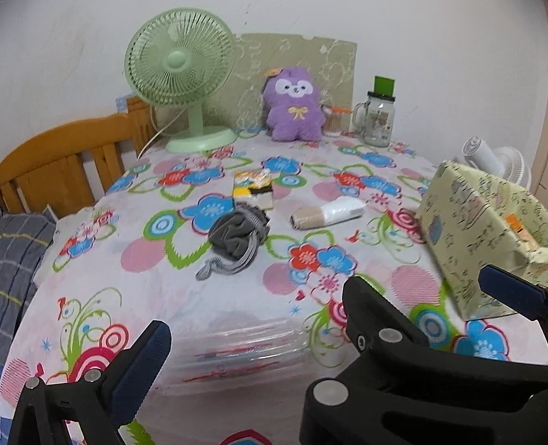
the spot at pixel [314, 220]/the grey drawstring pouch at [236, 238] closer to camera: The grey drawstring pouch at [236, 238]
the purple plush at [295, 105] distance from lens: 53cm
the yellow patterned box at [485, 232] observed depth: 15cm
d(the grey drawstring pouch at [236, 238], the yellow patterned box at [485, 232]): 22cm
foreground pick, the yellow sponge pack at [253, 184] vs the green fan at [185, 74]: The yellow sponge pack
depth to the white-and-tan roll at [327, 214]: 28cm
